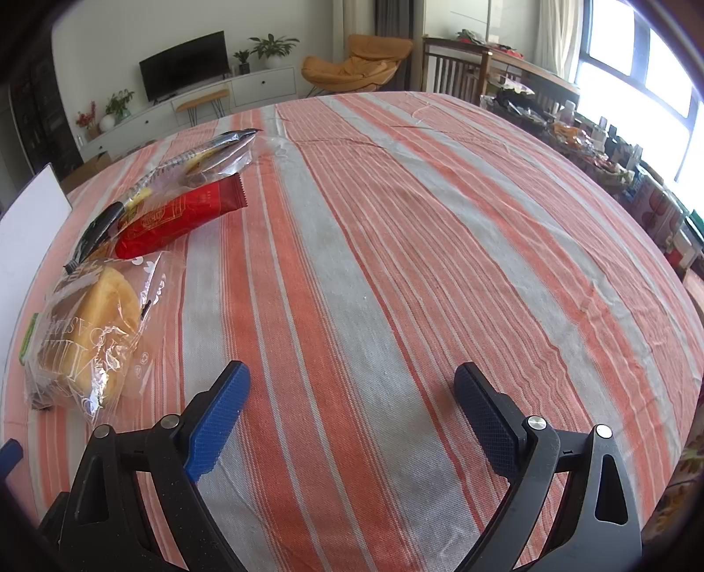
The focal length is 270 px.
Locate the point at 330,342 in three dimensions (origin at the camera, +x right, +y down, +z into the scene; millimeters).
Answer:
(-9, 25, 129)

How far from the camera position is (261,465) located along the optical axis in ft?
0.306

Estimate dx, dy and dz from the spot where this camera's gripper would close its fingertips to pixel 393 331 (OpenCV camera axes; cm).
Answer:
(2.1, -1.6, 0.3)

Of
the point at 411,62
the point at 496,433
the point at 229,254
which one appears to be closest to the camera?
the point at 496,433

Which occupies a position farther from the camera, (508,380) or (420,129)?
(420,129)

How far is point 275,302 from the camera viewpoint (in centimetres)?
14.4

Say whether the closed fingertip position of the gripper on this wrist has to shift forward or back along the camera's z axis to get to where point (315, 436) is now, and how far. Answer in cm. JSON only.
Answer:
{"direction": "back", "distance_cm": 2.7}

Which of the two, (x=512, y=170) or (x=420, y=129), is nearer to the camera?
(x=512, y=170)

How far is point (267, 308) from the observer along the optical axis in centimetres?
14.2

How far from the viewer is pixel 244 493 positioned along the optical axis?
0.278 feet

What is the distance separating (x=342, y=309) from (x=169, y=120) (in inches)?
112.05

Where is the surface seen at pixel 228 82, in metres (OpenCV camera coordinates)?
(-1.101, -1.910, 1.758)

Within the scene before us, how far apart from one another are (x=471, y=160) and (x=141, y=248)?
12.77 inches

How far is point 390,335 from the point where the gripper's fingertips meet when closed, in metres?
0.025

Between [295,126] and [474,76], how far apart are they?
177.0cm

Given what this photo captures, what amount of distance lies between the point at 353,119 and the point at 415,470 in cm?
39.4

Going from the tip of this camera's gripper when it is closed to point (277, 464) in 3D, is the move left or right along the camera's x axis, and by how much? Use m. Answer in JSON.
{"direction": "left", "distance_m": 0.031}

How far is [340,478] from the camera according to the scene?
0.297 feet

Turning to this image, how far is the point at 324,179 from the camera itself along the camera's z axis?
0.221 m

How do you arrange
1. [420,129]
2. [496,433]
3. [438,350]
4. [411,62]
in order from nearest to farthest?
[496,433] < [438,350] < [420,129] < [411,62]

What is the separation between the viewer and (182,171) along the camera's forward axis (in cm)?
17.9

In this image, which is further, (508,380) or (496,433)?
(508,380)

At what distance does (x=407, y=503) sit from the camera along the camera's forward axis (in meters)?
0.083

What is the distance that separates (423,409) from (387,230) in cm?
11.6

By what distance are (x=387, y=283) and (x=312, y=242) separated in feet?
0.186

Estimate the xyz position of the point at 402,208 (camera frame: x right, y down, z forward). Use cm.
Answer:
(4.0, -6.1, 19.3)

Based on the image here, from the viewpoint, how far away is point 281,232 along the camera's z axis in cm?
17.9
